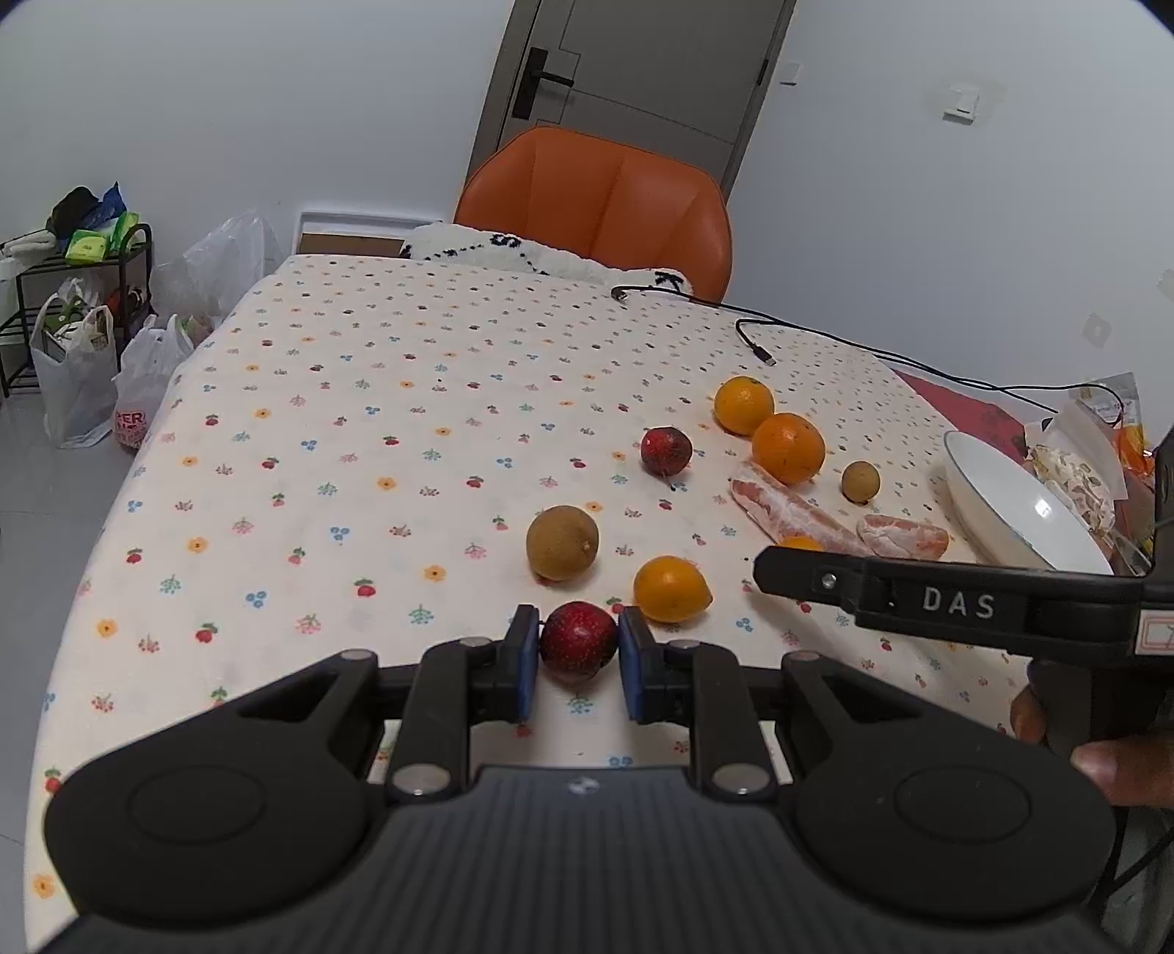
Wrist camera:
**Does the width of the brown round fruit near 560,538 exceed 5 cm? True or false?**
false

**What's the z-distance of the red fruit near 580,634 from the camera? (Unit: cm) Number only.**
14.3

